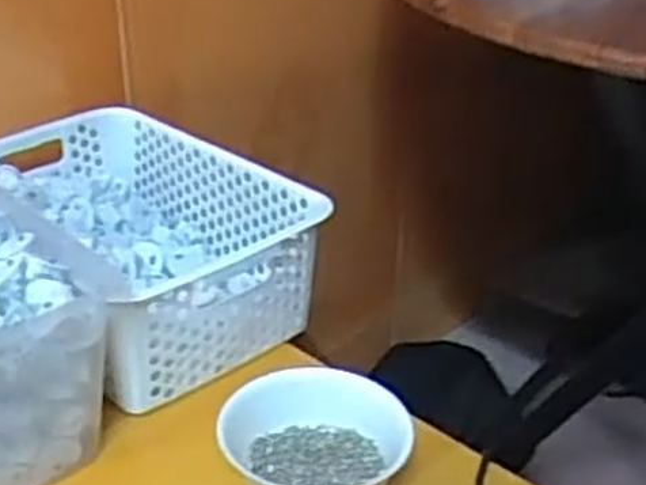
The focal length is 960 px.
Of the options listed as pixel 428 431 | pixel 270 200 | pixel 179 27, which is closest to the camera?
pixel 428 431

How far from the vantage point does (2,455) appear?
0.57 metres

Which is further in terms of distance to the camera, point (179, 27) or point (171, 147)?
point (179, 27)

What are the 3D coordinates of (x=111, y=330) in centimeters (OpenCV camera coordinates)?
(-13.9, 5.8, 62.1)

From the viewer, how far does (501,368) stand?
144.1cm

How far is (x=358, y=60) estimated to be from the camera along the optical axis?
1172mm

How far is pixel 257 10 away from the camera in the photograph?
41.12 inches

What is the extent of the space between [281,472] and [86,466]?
0.13 meters

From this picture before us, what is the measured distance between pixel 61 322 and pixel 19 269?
0.07 m

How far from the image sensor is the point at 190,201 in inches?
32.39

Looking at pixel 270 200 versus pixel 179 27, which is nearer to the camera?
pixel 270 200

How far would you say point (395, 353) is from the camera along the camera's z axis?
4.457 ft

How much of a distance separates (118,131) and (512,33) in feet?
1.14

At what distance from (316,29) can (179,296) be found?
1.823 feet

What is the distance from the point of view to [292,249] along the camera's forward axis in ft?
2.34

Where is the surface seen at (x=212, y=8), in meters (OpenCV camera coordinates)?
(-0.118, -0.247, 1.014)

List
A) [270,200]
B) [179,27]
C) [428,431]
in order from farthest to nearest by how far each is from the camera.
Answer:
1. [179,27]
2. [270,200]
3. [428,431]

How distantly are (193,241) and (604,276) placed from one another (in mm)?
866

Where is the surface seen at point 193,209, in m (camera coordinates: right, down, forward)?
(-0.112, -0.028, 0.824)

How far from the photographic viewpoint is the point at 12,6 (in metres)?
0.86

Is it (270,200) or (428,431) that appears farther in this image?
(270,200)

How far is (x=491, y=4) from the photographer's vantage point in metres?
0.75

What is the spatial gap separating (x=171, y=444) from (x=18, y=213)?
7.59 inches
